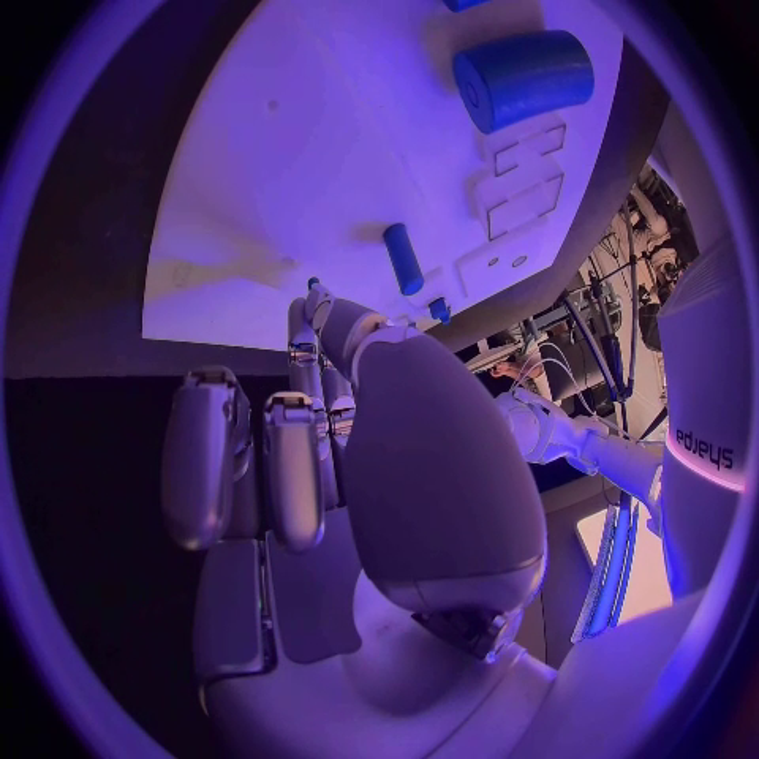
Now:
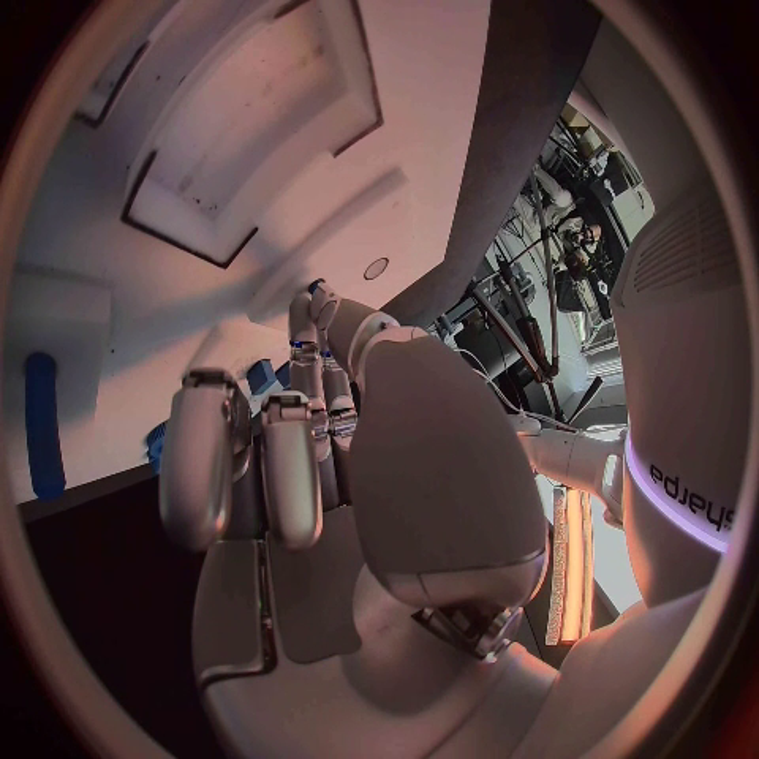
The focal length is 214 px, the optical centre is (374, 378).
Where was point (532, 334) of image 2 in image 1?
[613, 353]
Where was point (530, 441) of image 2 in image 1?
[597, 444]
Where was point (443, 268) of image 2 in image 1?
[549, 271]
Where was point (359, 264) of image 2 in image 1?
[514, 257]
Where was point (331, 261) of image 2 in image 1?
[505, 251]
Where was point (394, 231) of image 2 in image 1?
[534, 243]
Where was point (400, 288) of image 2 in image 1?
[522, 279]
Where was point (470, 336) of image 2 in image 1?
[555, 347]
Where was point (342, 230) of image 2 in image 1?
[517, 238]
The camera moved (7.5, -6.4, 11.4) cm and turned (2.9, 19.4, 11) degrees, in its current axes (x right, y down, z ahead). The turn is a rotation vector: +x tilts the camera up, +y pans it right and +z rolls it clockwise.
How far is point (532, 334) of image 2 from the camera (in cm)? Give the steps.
Match in image 1: (613, 353)
Lens distortion: too large to triangulate
Estimated depth: about 58.6 cm
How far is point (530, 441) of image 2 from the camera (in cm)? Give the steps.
Match in image 1: (597, 444)
Lens distortion: too large to triangulate
Estimated depth: about 38.0 cm
